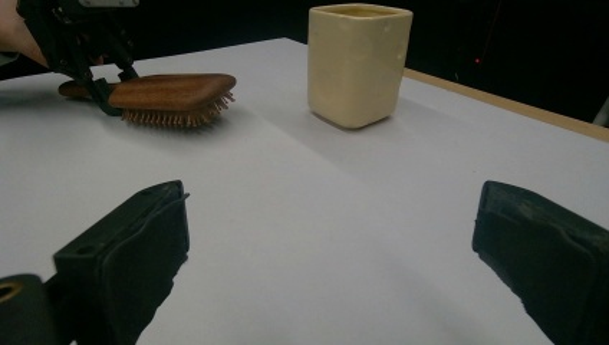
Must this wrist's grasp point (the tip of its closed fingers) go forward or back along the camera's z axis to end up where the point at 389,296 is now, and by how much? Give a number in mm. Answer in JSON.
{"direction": "forward", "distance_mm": 59}

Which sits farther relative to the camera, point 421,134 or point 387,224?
point 421,134

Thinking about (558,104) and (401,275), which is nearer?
(401,275)

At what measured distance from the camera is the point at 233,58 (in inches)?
21.62

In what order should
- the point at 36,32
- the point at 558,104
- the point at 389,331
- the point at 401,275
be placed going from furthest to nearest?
the point at 558,104 > the point at 36,32 > the point at 401,275 > the point at 389,331

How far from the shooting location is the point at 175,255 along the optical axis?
0.081 meters

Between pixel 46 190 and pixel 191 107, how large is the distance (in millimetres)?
133

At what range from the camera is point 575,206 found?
23.3 centimetres

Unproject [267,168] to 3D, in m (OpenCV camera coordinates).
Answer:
(-0.031, -0.003, 0.272)

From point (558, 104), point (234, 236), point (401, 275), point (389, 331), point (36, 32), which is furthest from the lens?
point (558, 104)

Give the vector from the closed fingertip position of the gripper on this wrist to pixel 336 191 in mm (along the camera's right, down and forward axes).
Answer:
(17, 9, 134)

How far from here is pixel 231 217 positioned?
0.223 metres

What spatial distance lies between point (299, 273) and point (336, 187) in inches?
3.44

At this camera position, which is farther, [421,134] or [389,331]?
[421,134]

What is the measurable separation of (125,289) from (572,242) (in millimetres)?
90

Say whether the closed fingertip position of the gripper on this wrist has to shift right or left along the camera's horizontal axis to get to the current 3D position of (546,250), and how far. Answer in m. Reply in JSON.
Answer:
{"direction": "right", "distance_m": 0.044}

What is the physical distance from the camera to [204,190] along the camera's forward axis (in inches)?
9.76

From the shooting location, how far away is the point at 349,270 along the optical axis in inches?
7.31

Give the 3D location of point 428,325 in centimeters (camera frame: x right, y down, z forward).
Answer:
(6.3, 7.8, 15.8)

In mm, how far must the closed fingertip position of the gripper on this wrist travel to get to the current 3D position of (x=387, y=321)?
91

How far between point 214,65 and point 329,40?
282 millimetres

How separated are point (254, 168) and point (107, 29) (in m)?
0.253

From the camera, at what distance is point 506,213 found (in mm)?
78

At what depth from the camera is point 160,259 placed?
7.4 centimetres

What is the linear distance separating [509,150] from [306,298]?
10.01 inches

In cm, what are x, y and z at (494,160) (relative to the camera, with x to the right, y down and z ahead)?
(17.5, -1.1, 28.6)

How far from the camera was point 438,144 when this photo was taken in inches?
12.20
